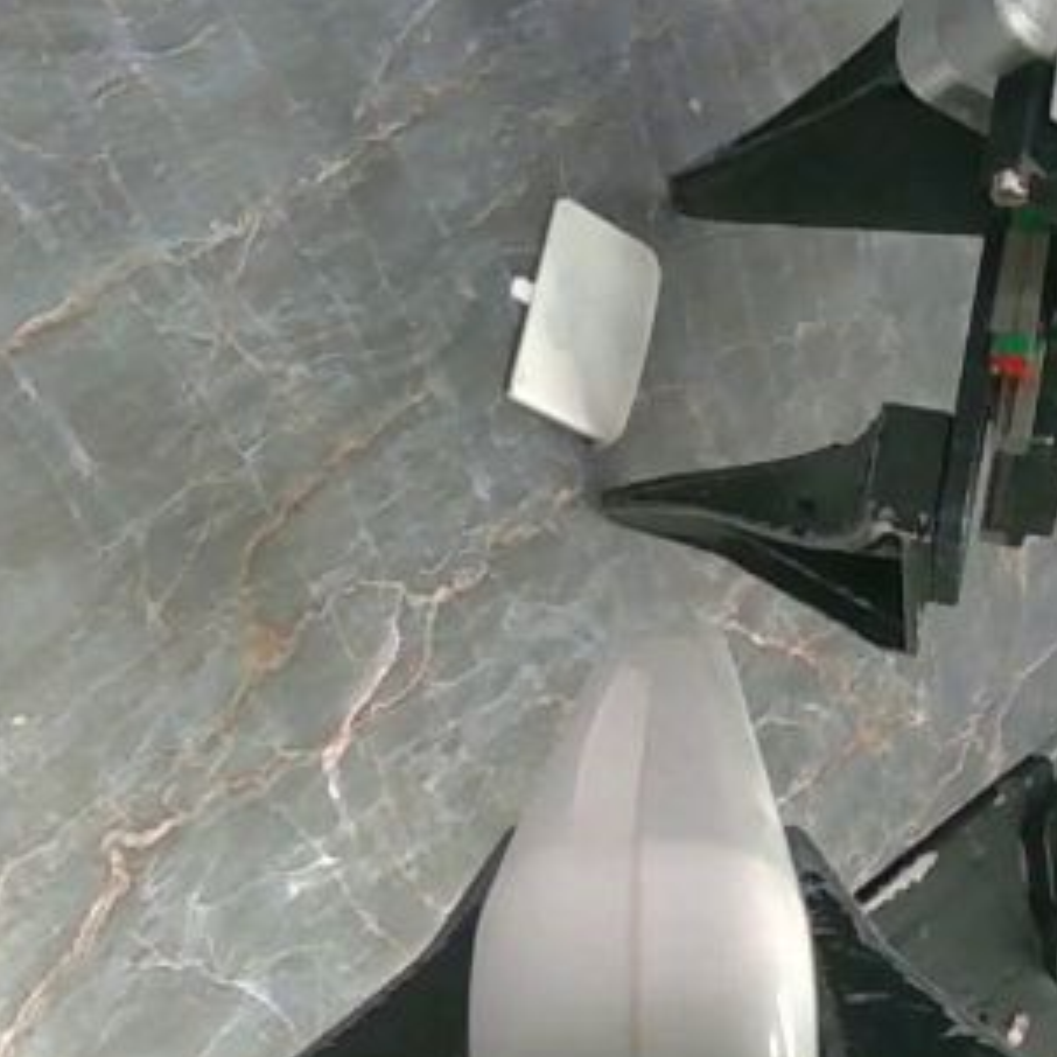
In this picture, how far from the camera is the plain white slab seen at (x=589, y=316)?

34.9 cm

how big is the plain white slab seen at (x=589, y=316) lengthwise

4.9 cm

